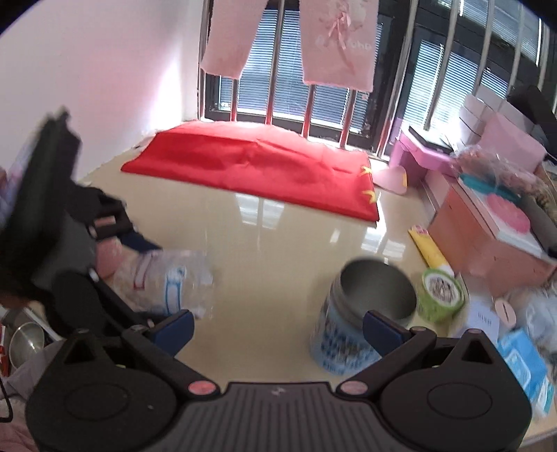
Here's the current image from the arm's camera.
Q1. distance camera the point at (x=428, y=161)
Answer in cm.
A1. The depth is 53.9 cm.

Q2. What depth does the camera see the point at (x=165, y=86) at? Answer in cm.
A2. I'd say 75.6 cm.

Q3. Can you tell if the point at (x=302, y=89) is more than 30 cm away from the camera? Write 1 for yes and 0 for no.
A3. 1

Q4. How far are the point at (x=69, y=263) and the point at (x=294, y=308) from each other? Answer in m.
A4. Looks like 0.262 m.

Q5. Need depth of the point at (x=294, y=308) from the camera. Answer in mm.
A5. 328 mm.

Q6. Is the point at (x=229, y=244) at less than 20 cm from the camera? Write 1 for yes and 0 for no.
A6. 0

